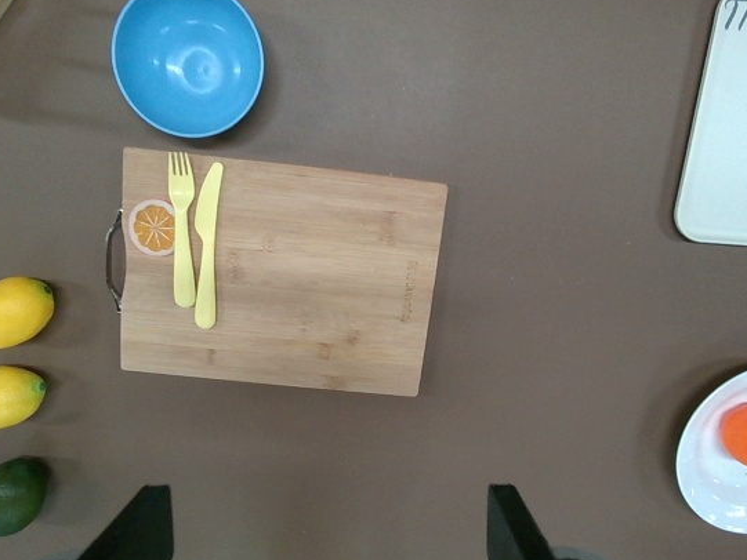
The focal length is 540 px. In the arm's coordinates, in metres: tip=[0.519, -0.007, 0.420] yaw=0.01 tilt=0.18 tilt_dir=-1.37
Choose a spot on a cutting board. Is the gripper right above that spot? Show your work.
Cutting board: at (327, 253)
Where the gripper would land: (341, 250)
Gap right in the image ≈ -0.015 m
Gap up in the image ≈ -0.002 m
Image right, in the arm's axes = (cos(yaw), sin(yaw)) = (cos(0.01), sin(0.01)) = (1.000, 0.010)
Image up, in the arm's axes = (-sin(yaw), cos(yaw)) = (-0.010, 1.000)
Move = gap right × image right + gap up × image up = -0.015 × (1.000, 0.010) + (-0.002) × (-0.010, 1.000) = (-0.015, -0.002) m
Target = tip + move = (0.519, -0.007) + (-0.015, -0.002) = (0.504, -0.009) m
Length of the move = √((-0.015)² + (-0.002)²) = 0.015 m
Lined up (within 0.02 m)? 0.015 < 0.02, so yes
